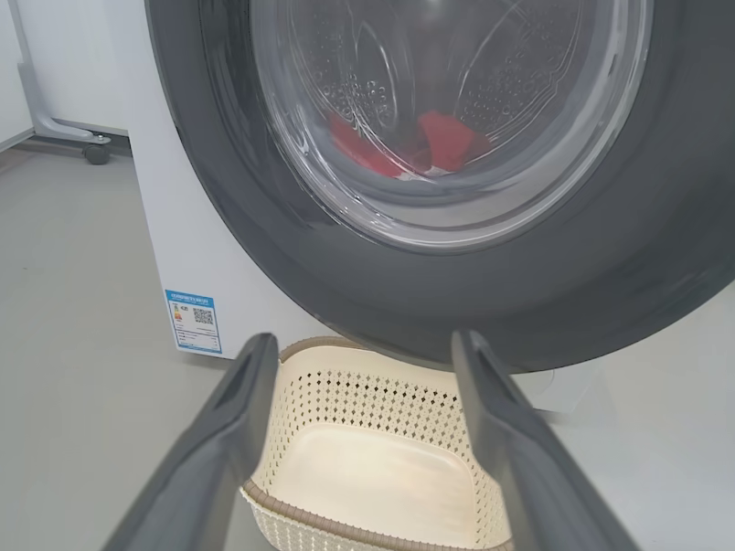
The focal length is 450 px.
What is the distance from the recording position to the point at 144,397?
1.763 ft

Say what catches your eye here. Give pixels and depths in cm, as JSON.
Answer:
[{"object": "clothes", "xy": [440, 143], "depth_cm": 48.3}, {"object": "drum", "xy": [366, 84], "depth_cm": 46.1}]

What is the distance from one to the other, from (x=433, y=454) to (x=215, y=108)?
1.467ft

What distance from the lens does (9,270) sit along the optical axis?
639 millimetres

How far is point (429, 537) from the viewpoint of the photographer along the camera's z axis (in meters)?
0.462

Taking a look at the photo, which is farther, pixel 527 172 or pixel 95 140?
pixel 95 140

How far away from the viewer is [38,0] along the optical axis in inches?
32.14

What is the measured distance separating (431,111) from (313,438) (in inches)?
15.73

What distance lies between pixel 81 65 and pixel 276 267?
2.536 feet

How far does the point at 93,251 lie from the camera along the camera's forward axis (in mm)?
715

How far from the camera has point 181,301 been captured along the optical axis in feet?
1.837

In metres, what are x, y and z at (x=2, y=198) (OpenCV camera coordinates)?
(-0.643, -0.136, 0.764)

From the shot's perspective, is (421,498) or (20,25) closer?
(421,498)

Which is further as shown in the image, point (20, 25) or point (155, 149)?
point (20, 25)

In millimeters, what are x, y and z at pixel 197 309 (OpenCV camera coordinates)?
(-217, 43, 567)

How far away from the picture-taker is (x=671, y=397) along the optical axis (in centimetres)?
75.6

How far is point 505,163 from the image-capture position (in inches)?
18.00

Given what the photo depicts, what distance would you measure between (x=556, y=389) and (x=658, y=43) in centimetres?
41.7
